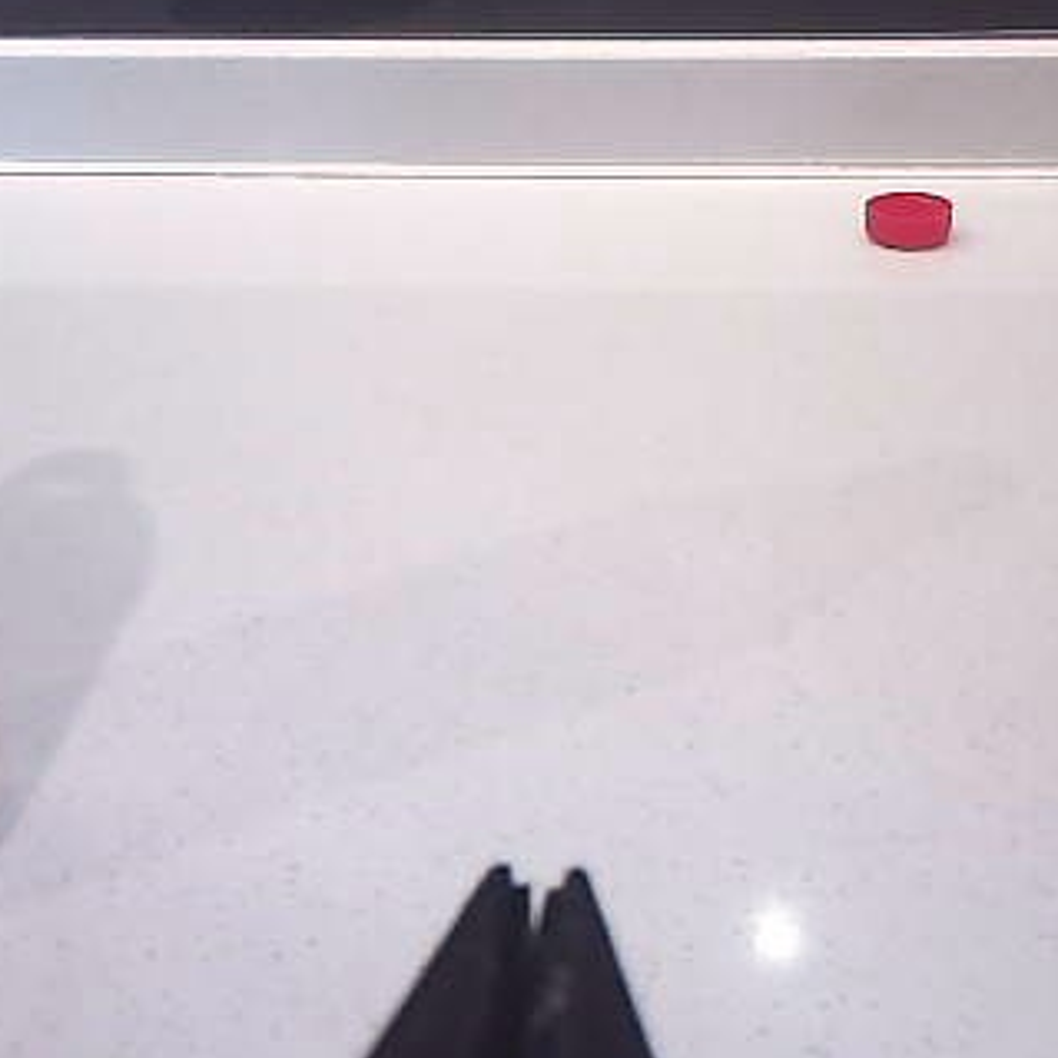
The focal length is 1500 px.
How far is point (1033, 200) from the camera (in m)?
0.61
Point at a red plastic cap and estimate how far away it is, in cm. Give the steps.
Pixel: (913, 220)
Opposite edges: (867, 222), (950, 222)
Size in pixels = 950 - 867 = 83 px
True size: about 3.1 cm
Depth = focal length * true size / size in pixels = 1500 * 3.1 / 83 = 56.0 cm
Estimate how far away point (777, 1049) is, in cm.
23.5
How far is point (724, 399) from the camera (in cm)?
44.7
